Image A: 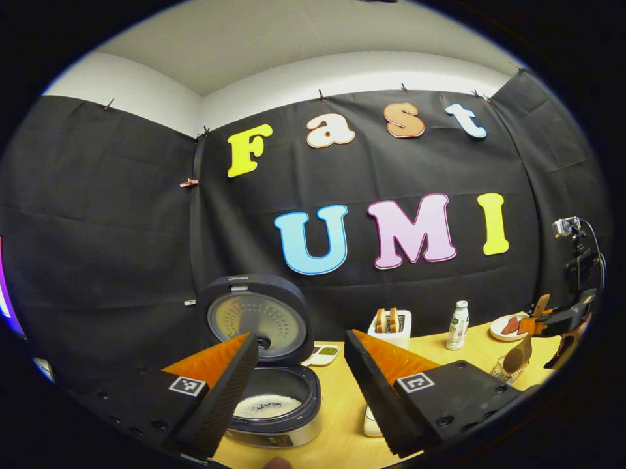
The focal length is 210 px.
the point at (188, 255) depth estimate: 99.2 cm
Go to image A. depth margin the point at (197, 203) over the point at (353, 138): 16.6 cm
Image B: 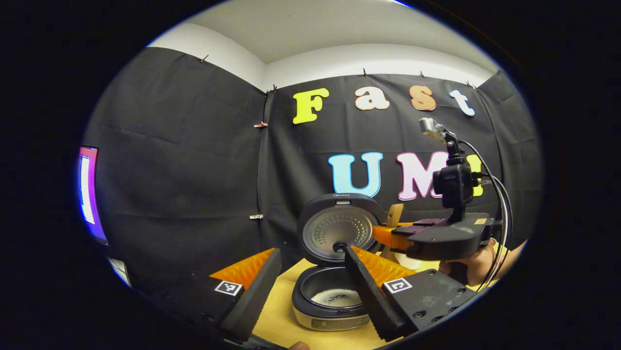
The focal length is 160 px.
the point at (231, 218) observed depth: 83.7 cm
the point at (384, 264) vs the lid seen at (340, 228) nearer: the point at (384, 264)
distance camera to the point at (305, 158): 101.4 cm
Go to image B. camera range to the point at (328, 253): 42.6 cm
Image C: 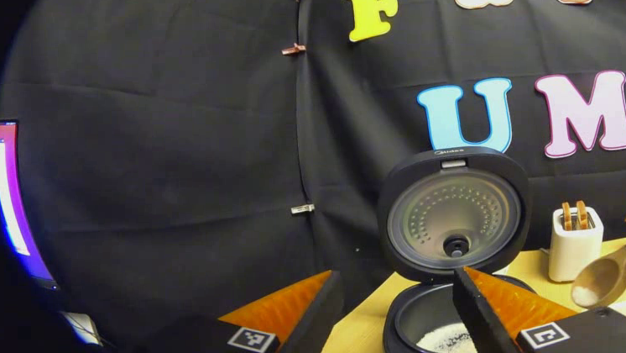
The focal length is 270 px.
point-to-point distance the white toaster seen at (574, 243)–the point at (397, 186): 46.8 cm
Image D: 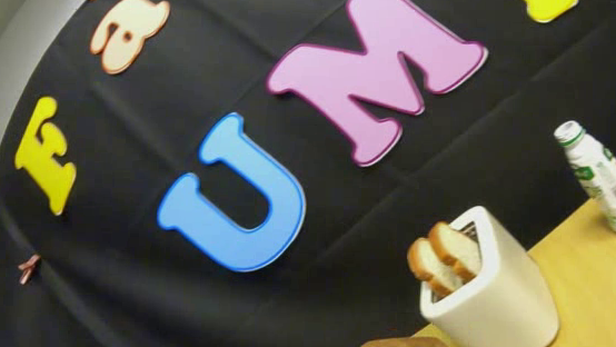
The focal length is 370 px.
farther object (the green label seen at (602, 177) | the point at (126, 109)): the point at (126, 109)
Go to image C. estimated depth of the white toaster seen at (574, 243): 36.2 cm
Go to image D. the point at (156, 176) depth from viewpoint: 78.9 cm
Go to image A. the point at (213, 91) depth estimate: 138.7 cm
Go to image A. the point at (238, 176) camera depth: 101.5 cm
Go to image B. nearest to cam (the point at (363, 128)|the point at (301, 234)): the point at (301, 234)
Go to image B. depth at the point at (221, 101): 77.3 cm
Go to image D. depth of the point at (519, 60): 59.7 cm
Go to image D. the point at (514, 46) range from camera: 59.7 cm
